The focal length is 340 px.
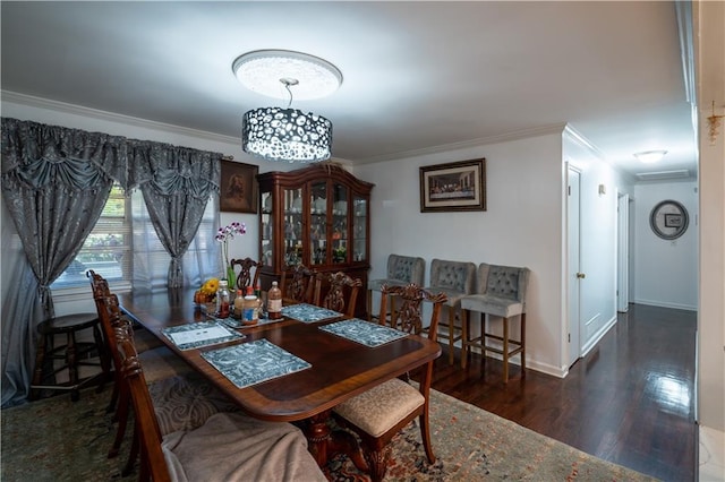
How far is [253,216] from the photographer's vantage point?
4.04 m

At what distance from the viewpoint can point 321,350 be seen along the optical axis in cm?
169

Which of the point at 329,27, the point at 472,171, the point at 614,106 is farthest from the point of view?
the point at 472,171

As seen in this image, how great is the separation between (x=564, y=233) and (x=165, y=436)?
11.0 feet

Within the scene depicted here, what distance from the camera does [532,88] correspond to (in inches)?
92.9

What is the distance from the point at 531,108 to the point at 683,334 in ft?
13.1

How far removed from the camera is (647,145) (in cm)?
377

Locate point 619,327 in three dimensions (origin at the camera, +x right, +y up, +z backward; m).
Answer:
(3.59, -1.21, -4.82)

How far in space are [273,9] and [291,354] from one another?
62.0 inches

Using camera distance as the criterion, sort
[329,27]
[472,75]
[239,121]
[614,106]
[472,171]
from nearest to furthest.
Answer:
1. [329,27]
2. [472,75]
3. [614,106]
4. [239,121]
5. [472,171]

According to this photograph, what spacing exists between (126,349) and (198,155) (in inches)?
109

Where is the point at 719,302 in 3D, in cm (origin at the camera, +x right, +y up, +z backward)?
(220, -38, -212)

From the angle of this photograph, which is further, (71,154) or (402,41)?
(71,154)

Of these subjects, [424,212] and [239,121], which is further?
[424,212]

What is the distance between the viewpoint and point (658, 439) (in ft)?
7.32

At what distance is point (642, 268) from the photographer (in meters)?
6.19

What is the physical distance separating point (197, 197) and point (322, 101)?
169cm

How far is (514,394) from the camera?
284 cm

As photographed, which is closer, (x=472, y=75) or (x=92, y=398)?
(x=472, y=75)

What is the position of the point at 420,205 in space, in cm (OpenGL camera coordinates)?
(72, 44, -425)

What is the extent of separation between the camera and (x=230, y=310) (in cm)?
231

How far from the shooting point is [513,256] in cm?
350

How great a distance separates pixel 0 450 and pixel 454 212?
408cm
